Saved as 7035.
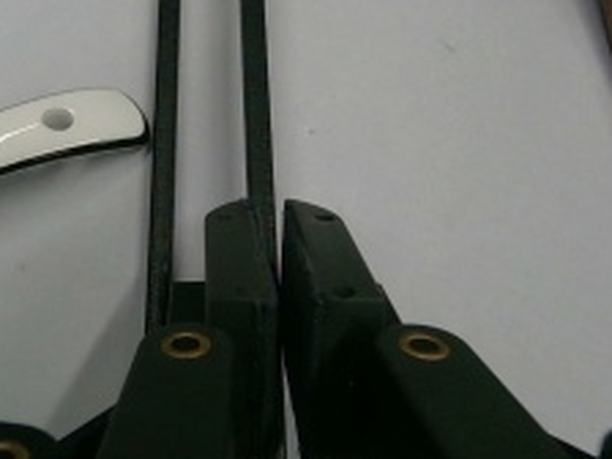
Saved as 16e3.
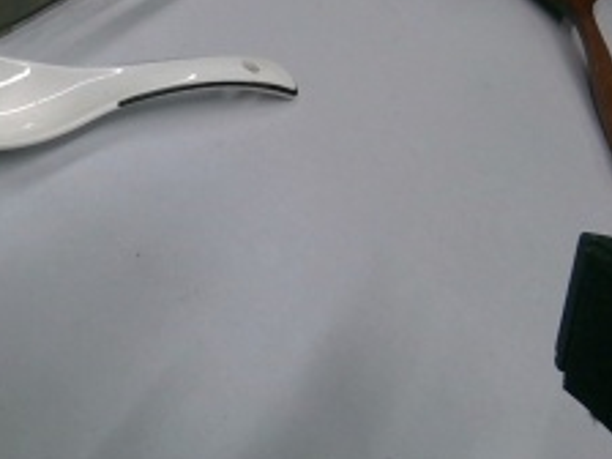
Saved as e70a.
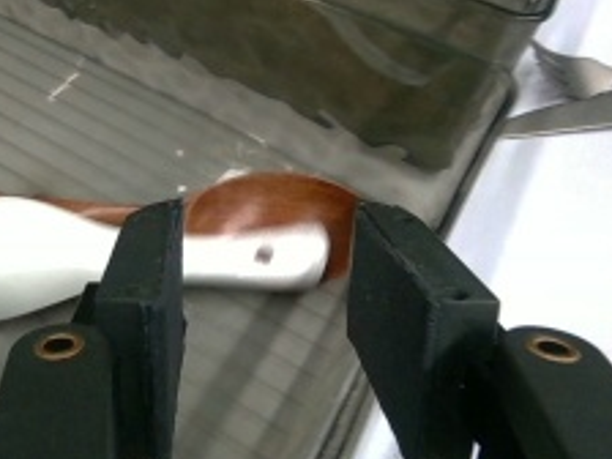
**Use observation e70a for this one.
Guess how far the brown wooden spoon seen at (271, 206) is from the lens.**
Roughly 21.0 cm

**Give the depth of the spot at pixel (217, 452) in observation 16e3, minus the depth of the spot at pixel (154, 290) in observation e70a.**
6.0 cm

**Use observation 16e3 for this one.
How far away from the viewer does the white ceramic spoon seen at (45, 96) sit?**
Roughly 17.3 cm

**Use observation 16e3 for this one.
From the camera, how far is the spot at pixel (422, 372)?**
Roughly 16.3 cm

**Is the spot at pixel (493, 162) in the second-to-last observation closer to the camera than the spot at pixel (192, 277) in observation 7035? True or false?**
False

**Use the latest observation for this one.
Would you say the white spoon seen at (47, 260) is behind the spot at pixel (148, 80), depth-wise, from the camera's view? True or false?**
False

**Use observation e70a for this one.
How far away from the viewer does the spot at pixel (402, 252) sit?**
Roughly 8.8 cm

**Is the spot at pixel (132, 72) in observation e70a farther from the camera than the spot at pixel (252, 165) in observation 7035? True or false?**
True

